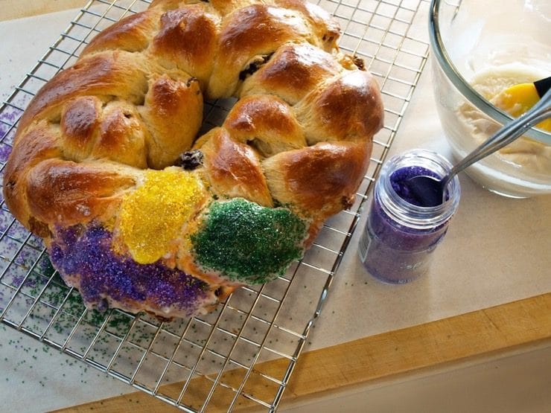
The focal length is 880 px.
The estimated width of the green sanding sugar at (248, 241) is 71 mm.
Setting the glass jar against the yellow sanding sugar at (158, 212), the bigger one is the glass jar.
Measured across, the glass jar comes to 53 mm.
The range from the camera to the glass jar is 571 mm.
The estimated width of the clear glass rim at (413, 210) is 52 mm.
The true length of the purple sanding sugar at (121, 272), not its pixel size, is 103 mm.
